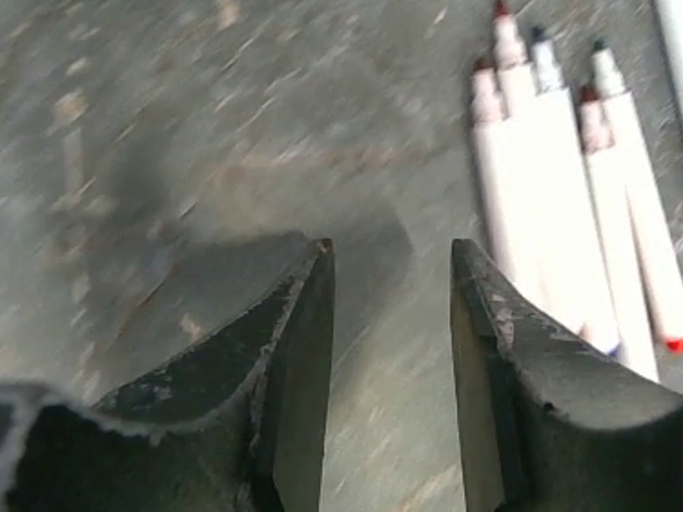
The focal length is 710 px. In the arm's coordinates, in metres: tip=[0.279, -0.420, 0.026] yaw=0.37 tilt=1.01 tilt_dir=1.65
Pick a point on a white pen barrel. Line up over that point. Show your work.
White pen barrel: at (580, 303)
Going straight down, the gripper lands at: (369, 253)
Gap right in the image ≈ 0.055 m
Gap up in the image ≈ -0.014 m
Image right, in the arm's axes = (cos(yaw), sin(yaw)) = (cos(0.37), sin(0.37)) = (0.932, 0.362)
Image up, in the arm's axes = (-sin(yaw), cos(yaw)) = (-0.362, 0.932)
Move = gap right × image right + gap up × image up = 0.055 × (0.932, 0.362) + (-0.014) × (-0.362, 0.932) = (0.056, 0.007) m
New position = tip + move = (0.279, -0.420) + (0.056, 0.007) = (0.335, -0.413) m
Distance to move = √(0.056² + 0.007²) = 0.056 m
Lined up to begin with (within 0.02 m)? 0.056 ≥ 0.02, so no
